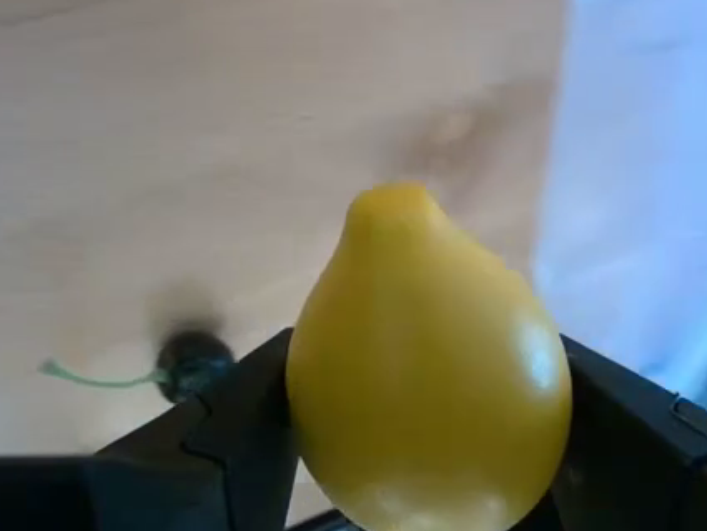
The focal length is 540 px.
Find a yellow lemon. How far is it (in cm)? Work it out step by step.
Location: (430, 383)
Opposite edges: (314, 288), (543, 494)
Size in pixels = sqrt((543 - 314)^2 + (494 - 288)^2) = 308 px
True size ≈ 4.5 cm
Distance from the camera = focal length * true size / size in pixels = 540 * 4.5 / 308 = 7.9 cm
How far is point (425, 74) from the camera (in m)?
0.156
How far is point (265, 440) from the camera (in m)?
0.077
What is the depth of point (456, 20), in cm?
14.9
